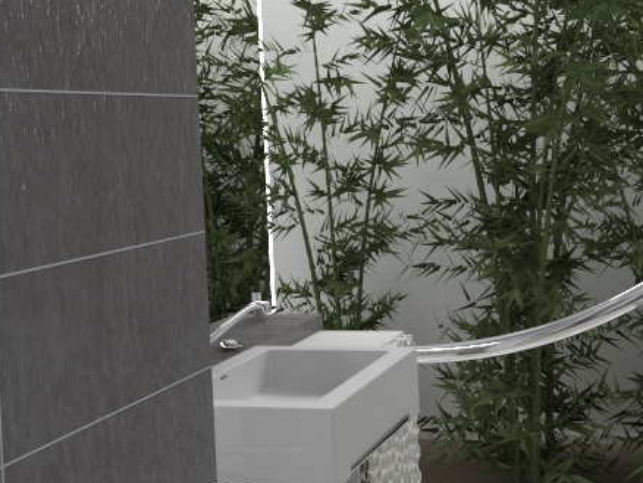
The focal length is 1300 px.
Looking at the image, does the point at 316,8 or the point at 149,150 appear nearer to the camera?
the point at 149,150

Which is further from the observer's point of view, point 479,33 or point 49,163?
point 479,33

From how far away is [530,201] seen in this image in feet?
18.3

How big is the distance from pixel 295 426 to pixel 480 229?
3.65 meters

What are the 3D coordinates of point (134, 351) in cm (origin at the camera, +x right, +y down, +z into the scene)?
(-16, 9, 113)

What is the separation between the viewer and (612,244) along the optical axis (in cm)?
538

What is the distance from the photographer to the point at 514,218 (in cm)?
542

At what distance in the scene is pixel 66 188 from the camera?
1019mm

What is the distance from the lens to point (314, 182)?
21.7 feet

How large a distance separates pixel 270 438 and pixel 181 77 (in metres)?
1.27

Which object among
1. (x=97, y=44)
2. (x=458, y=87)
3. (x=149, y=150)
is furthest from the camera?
(x=458, y=87)

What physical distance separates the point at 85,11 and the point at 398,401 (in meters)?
1.86

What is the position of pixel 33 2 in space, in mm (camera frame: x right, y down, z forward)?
(-218, -181, 970)

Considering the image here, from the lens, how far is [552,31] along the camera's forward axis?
5.70 m

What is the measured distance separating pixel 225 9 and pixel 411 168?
327cm

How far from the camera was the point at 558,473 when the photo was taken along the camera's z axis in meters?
5.17

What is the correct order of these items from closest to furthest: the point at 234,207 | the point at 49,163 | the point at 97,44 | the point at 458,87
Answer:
the point at 49,163
the point at 97,44
the point at 234,207
the point at 458,87

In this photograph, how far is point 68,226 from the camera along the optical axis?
102 cm

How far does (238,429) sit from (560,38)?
362cm

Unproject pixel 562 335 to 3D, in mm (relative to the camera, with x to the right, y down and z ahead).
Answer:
(712, 275, 3891)

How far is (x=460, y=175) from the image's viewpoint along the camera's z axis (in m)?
6.40

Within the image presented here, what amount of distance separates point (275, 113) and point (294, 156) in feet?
1.57

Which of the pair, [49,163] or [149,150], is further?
[149,150]
